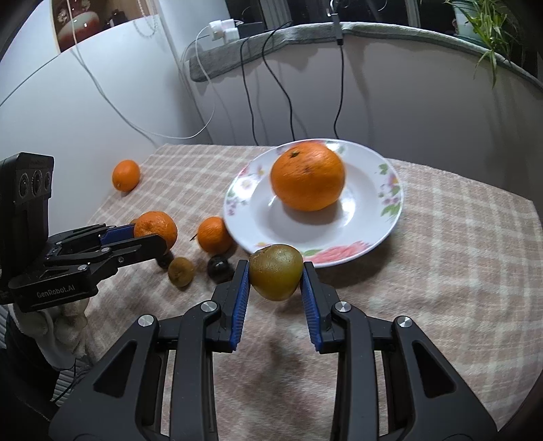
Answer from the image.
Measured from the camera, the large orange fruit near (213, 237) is 188mm away.
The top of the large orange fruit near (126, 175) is 52mm above the table.
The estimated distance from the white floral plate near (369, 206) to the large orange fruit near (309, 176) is 69mm.
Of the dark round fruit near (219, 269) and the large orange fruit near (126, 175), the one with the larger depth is the large orange fruit.
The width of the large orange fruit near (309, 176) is 67mm.
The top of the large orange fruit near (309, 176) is 63mm above the table.
